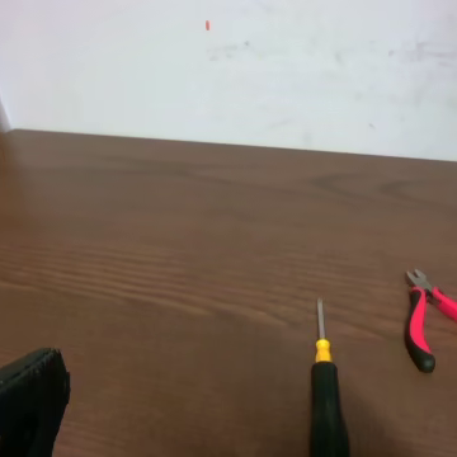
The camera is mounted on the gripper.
1. If the gripper were directly over the screwdriver @ (330,437) but should be over the pliers @ (425,293), which way should it shift to correct the error, left or right?
right
2. If the pliers @ (425,293) were reflected across the gripper in the camera view, which side of the gripper would it end up on, right or left?
left
